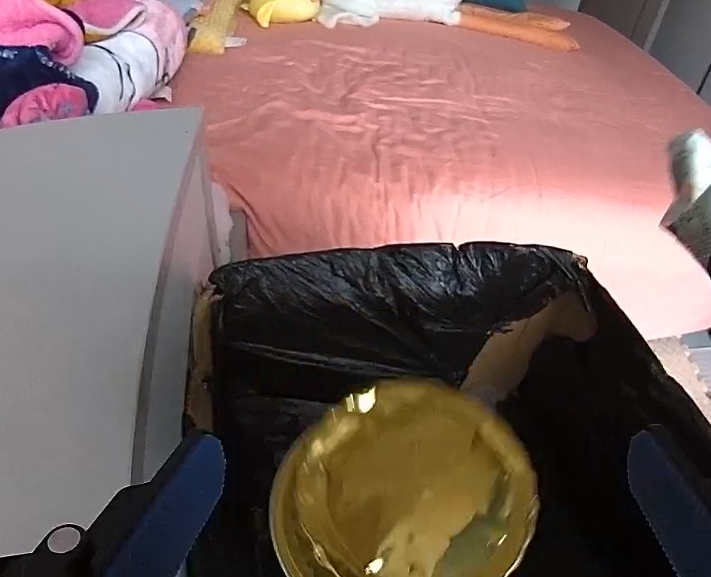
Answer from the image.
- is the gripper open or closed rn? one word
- Open
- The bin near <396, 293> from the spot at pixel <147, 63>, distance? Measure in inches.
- It's about 25.0 inches.
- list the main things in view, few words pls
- gold round object, black-lined box, pink-covered bed, plush toys, grey-white cabinet, gripper fingers
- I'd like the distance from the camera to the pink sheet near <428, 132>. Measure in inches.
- 36.1 inches from the camera.
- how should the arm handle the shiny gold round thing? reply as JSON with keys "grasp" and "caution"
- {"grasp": "close the fingers gently on opposite sides of the rim", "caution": "surface is reflective so depth may be noisy, and avoid snagging the black plastic around it"}
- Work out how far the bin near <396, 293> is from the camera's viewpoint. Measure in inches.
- Around 15.8 inches.
